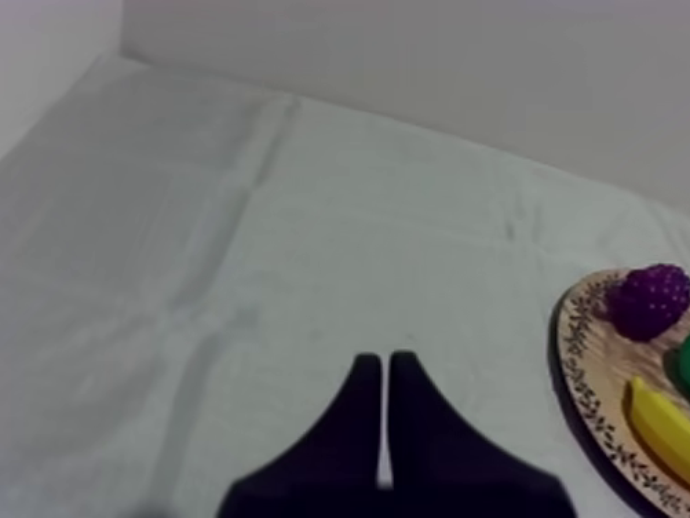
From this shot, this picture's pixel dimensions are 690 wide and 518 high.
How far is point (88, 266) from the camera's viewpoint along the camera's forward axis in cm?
36.9

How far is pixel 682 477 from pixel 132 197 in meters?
0.51

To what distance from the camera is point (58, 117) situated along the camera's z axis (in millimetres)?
509

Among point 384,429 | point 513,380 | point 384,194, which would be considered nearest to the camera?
point 384,429

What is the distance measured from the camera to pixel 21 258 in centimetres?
35.6

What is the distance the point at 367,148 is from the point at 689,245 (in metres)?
0.47

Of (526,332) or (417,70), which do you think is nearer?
(526,332)

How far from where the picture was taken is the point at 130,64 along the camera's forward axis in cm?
63.3

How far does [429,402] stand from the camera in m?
0.10

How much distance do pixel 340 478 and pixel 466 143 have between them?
25.50 inches

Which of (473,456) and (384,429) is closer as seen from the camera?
(473,456)

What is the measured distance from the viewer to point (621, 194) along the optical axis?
2.229 ft

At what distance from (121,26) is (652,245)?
0.76 m

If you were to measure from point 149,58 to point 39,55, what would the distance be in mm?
196

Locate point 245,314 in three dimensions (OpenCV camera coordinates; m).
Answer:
(-0.070, 0.039, 0.371)

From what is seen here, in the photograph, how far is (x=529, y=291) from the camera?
0.47 m

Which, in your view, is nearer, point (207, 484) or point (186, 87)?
point (207, 484)

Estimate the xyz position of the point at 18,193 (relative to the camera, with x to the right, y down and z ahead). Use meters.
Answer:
(-0.292, -0.058, 0.409)

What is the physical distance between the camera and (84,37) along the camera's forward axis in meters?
0.55

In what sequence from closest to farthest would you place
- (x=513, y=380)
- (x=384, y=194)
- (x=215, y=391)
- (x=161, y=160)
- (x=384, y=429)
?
(x=384, y=429)
(x=215, y=391)
(x=513, y=380)
(x=161, y=160)
(x=384, y=194)

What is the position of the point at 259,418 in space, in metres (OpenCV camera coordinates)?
(-0.052, 0.096, 0.310)

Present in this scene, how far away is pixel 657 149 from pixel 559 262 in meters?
0.31

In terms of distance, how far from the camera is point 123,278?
369mm
